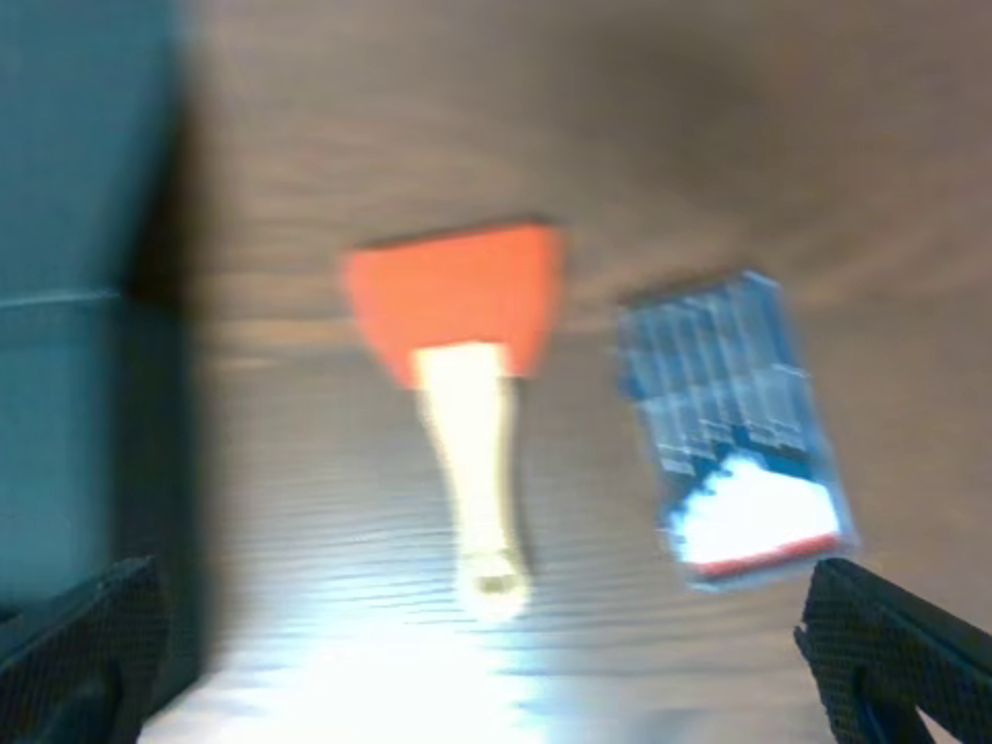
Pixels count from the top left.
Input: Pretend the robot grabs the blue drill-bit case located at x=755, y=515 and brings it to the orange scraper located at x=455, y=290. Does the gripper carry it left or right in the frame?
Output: left
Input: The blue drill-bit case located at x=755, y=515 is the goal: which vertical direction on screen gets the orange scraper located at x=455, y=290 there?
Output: down
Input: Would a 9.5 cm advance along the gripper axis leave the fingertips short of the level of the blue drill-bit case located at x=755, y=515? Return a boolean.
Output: true
